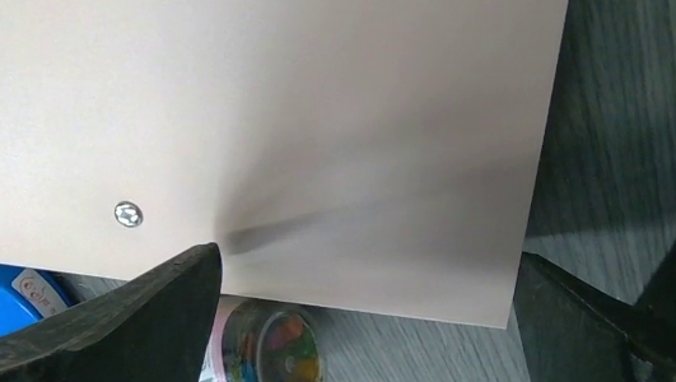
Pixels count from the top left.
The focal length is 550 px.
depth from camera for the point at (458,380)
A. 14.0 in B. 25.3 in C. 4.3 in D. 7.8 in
D. 7.8 in

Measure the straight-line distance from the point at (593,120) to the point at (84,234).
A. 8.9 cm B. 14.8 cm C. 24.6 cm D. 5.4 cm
B. 14.8 cm

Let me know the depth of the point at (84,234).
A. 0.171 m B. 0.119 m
A. 0.171 m

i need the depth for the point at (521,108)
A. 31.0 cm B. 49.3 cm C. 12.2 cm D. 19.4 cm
C. 12.2 cm

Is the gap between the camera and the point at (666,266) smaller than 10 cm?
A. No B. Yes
A. No

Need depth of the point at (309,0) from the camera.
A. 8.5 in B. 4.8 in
B. 4.8 in

